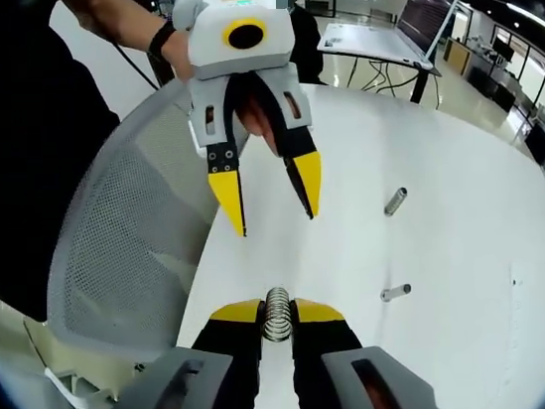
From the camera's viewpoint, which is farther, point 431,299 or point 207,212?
point 207,212

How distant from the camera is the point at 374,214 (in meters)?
0.285

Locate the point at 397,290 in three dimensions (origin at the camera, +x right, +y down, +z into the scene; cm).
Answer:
(13.7, 9.3, 18.7)

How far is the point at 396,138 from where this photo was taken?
0.368m

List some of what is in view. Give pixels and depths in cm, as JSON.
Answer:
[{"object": "held spring", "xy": [279, 315], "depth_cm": 10.5}]

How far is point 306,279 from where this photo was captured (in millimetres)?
249

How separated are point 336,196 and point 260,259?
14.6 centimetres

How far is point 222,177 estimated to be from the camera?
0.462 ft

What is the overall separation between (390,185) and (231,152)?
0.920 ft

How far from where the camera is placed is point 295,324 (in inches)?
3.29

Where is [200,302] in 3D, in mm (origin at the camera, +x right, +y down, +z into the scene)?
(-95, 128, 243)

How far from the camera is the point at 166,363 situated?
0.151 ft

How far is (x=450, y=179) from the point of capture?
0.305 meters

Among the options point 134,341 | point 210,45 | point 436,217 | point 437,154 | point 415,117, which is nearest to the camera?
point 210,45

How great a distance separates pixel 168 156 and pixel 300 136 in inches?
9.15

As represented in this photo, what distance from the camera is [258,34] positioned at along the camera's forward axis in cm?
10.0

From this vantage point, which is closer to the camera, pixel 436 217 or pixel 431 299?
pixel 431 299

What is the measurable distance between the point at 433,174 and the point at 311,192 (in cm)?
32.8
